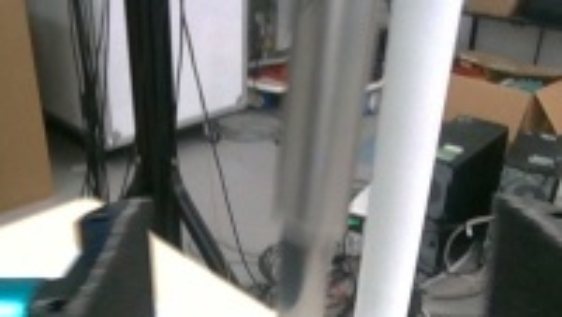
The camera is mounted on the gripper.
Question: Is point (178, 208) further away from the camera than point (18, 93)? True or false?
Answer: false

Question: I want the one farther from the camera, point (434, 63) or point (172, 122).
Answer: point (172, 122)

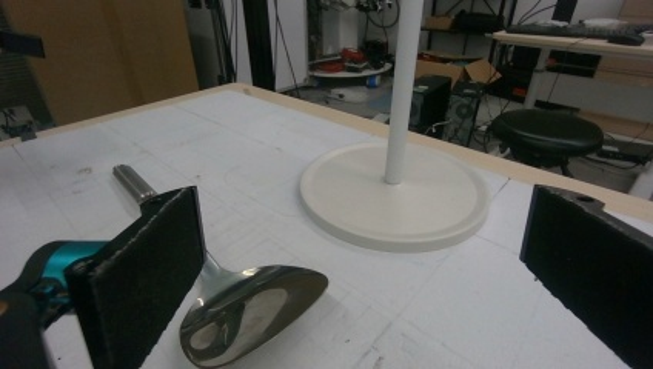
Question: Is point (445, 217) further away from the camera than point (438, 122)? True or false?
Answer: false

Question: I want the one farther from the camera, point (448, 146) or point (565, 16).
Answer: point (565, 16)

